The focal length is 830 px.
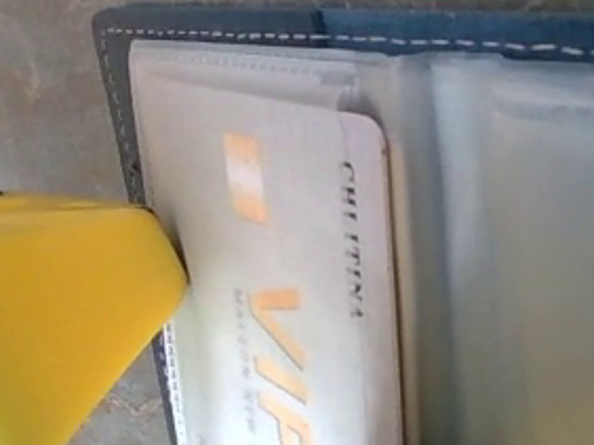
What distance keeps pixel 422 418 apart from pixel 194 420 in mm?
59

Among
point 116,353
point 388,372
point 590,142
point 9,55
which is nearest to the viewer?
point 590,142

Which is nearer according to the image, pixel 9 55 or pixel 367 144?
pixel 367 144

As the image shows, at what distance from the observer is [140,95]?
125 millimetres

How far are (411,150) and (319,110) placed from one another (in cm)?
1.3

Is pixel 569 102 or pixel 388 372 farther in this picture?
pixel 388 372

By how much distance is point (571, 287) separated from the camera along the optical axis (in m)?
0.072

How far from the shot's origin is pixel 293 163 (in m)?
0.097

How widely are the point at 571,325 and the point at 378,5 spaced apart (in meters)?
0.039

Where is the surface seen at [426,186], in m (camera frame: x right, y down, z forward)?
(0.013, -0.004, 0.082)

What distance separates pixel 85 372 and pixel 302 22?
54 mm

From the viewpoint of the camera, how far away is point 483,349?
83 millimetres

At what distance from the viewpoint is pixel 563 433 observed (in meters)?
0.078

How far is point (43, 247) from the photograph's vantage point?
110 millimetres

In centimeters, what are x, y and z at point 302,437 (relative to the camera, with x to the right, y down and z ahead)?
(0.1, 2.8, 11.0)

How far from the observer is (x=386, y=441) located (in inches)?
3.74

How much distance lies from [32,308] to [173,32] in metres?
0.042

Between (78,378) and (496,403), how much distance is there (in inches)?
2.20

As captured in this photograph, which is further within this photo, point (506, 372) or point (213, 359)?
point (213, 359)

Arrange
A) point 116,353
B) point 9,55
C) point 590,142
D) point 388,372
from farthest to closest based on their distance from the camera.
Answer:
point 9,55 → point 116,353 → point 388,372 → point 590,142

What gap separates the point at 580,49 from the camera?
0.221 feet

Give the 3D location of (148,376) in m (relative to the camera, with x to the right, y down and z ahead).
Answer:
(-0.031, 0.032, 0.178)

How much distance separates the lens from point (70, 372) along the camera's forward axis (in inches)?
4.37
